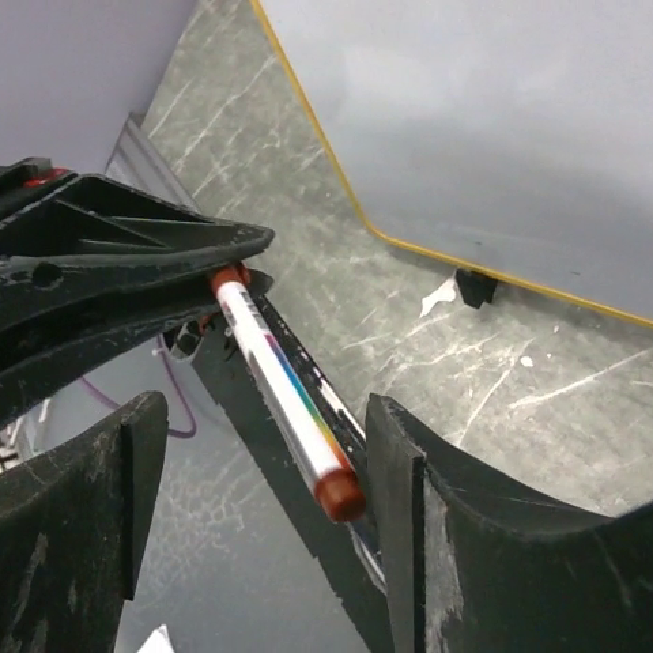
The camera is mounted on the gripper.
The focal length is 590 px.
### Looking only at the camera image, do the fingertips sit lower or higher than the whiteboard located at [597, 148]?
Lower.

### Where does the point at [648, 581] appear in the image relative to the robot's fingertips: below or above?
Below.

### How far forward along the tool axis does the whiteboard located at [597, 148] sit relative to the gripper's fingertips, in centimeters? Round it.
~14 cm.

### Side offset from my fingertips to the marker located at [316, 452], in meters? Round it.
0.01 m right.

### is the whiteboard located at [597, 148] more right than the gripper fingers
Yes.

